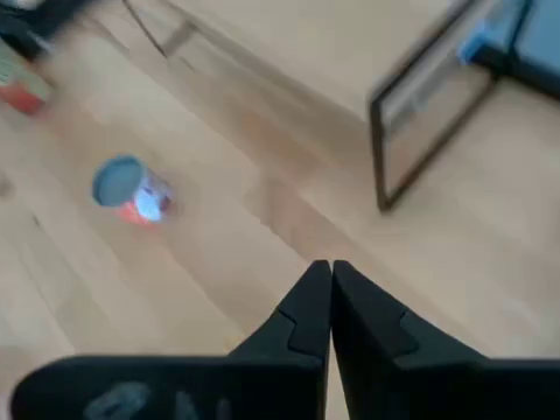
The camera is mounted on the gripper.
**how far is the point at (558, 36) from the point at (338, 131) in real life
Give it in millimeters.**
about 258 mm

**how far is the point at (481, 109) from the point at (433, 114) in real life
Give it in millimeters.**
about 48 mm

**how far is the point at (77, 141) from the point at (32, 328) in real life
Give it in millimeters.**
about 250 mm

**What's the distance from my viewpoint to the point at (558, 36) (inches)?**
about 15.3 in

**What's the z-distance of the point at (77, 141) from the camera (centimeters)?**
about 53.1 cm

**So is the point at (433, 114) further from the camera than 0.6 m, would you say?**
no

